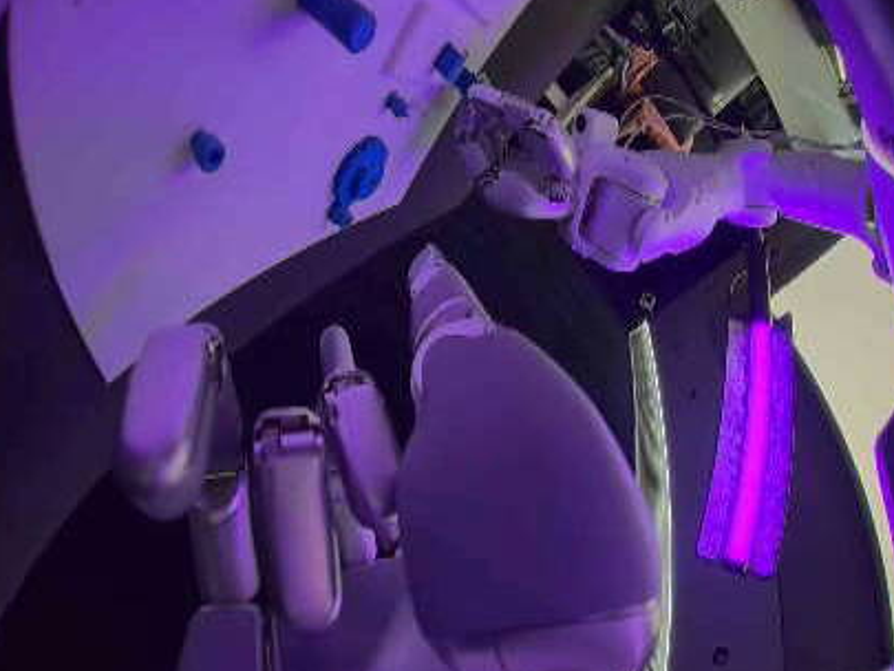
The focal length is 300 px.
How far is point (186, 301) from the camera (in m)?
0.171
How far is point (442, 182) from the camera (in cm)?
50.0
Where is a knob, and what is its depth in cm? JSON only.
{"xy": [358, 177], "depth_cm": 23.9}
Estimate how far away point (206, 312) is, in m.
0.209
